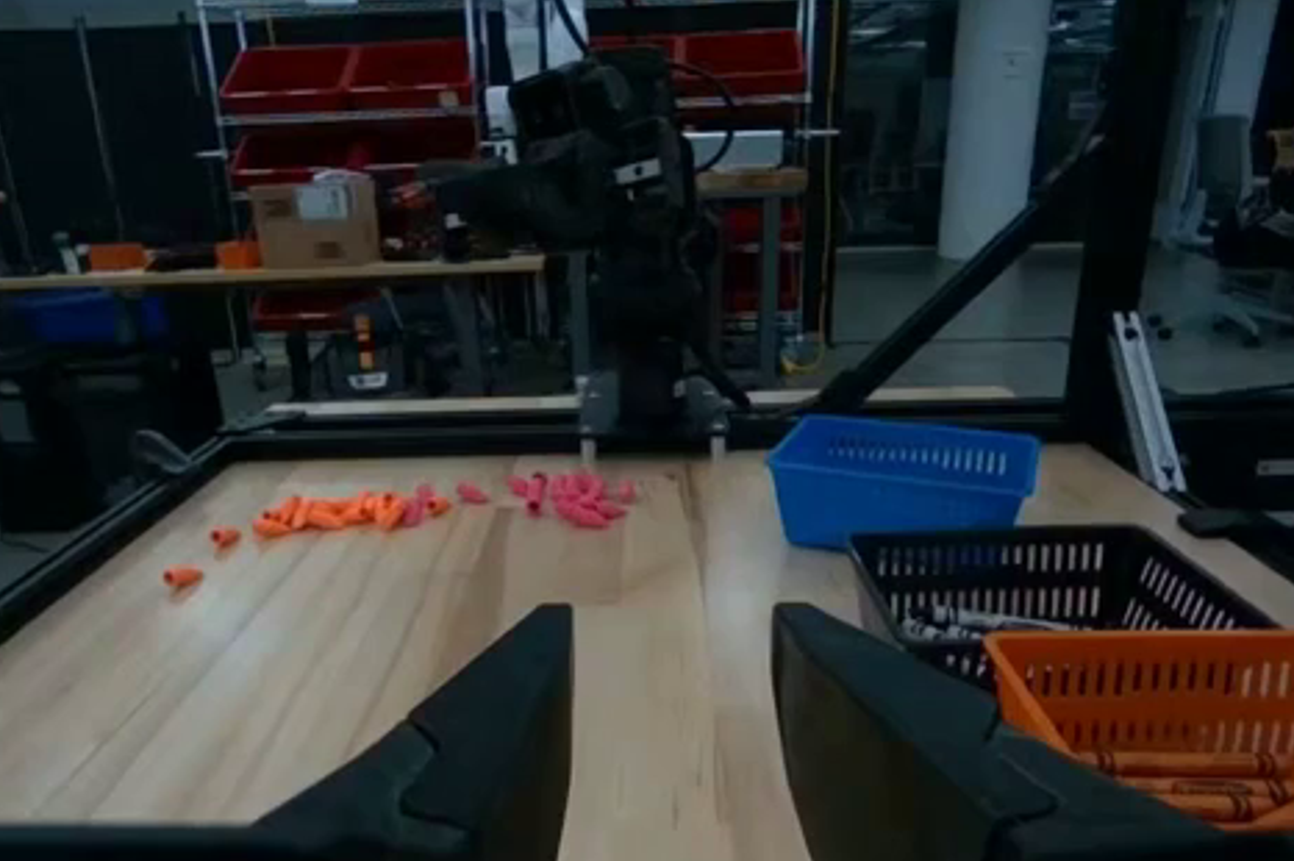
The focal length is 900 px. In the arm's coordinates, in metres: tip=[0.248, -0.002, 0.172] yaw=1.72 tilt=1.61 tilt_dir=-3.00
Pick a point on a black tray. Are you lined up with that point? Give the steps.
Black tray: at (1092, 579)
Where the gripper would land if it went straight down: below the picture
Gap right in the picture ≈ 0.233 m
Gap up in the picture ≈ 0.324 m
Picture right, in the arm's axes = (cos(yaw), sin(yaw)) = (cos(1.72), sin(1.72)) = (-0.149, 0.989)
Picture up, in the arm's axes = (-sin(yaw), cos(yaw)) = (-0.989, -0.149)
Move = gap right × picture right + gap up × picture up = 0.233 × (-0.149, 0.989) + 0.324 × (-0.989, -0.149) = (-0.355, 0.182) m
Goal = tip + move = (0.248, -0.002) + (-0.355, 0.182) = (-0.107, 0.180) m
Distance to move = √((-0.355)² + 0.182²) = 0.399 m
Lined up (within 0.02 m)? 0.399 ≥ 0.02, so no
